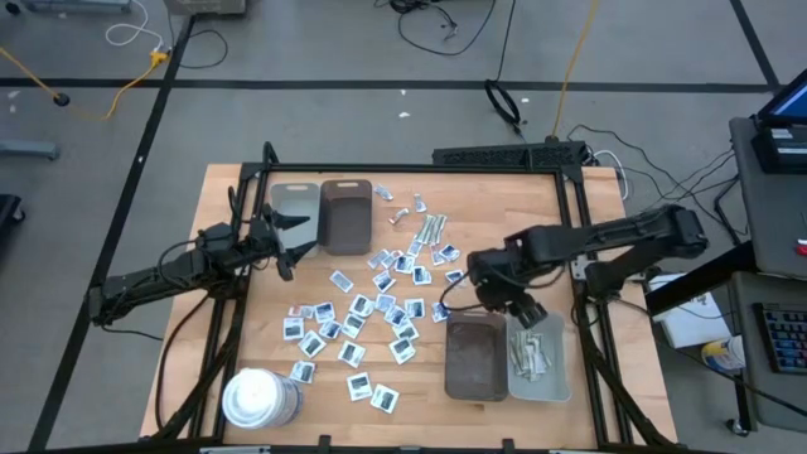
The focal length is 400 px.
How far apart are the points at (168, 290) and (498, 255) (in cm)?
72.5
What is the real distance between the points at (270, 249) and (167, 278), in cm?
22.1
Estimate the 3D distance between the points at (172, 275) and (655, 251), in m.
0.960
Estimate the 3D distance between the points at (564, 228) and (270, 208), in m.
0.616
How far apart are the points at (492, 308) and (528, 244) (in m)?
0.159
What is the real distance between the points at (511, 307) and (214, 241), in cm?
60.6
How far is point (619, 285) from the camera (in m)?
0.885
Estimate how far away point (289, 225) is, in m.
0.933
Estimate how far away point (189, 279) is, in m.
0.852
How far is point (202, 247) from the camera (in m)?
0.801
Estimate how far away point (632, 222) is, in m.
0.649
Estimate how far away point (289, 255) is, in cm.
86.3
